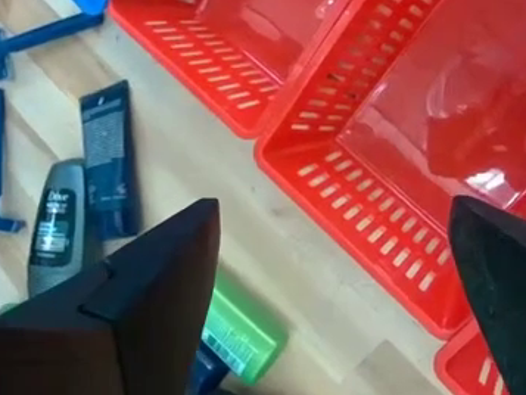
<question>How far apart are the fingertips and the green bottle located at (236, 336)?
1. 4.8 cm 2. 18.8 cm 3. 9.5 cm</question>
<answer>2. 18.8 cm</answer>
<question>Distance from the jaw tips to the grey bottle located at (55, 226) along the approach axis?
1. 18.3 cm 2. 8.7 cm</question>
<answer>1. 18.3 cm</answer>
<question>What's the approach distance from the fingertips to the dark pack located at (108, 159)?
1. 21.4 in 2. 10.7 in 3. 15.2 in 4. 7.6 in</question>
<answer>4. 7.6 in</answer>
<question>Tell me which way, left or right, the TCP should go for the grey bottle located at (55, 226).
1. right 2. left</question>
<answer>2. left</answer>
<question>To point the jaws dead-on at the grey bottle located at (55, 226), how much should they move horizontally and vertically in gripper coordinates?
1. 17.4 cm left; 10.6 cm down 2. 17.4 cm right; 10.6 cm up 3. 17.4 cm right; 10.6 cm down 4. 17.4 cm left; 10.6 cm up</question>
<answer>1. 17.4 cm left; 10.6 cm down</answer>
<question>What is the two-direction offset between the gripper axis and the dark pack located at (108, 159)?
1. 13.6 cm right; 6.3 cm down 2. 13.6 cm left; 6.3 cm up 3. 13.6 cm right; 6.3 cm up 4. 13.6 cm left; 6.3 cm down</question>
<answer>4. 13.6 cm left; 6.3 cm down</answer>
